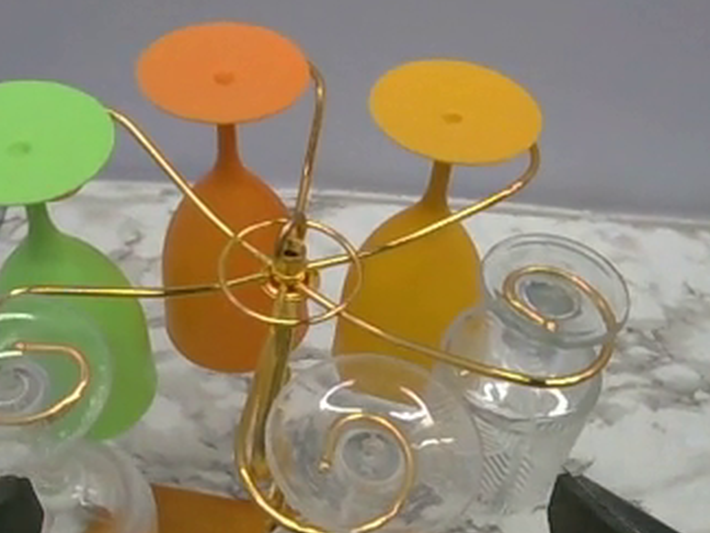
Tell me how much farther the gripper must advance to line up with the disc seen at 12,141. Around 21.1 centimeters forward.
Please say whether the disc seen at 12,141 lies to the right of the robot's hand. No
